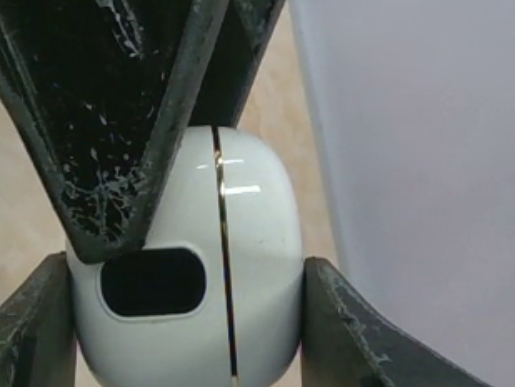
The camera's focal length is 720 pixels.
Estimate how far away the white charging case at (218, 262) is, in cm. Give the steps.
Actual size ≈ 4.2 cm
Edges: (73, 281), (303, 252)
Apparent size = √((303 - 73)² + (281 - 252)²) = 232 px
Distance from the camera = focal length × actual size / apparent size = 720 × 4.2 / 232 = 13.0 cm
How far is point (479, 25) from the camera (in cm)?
57.9
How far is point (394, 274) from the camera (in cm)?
66.7
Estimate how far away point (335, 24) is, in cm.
67.3
